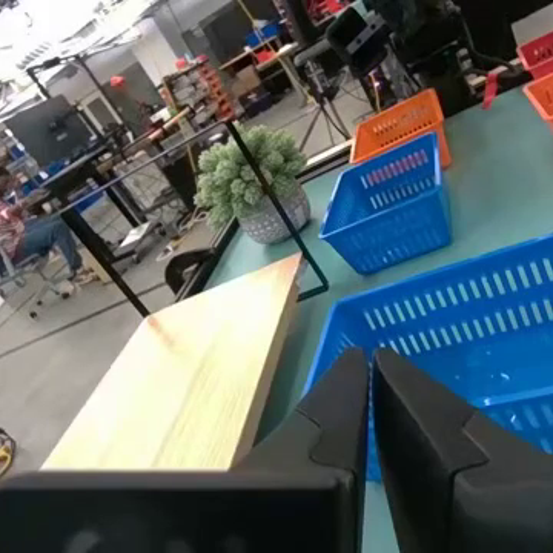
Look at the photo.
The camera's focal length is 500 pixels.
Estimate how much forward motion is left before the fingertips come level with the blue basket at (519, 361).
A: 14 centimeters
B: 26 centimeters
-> B
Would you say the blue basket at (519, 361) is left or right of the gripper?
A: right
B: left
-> A
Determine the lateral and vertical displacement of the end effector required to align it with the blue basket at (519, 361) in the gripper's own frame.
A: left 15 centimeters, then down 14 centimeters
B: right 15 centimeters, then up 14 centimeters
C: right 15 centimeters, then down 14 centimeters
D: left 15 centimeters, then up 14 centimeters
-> C
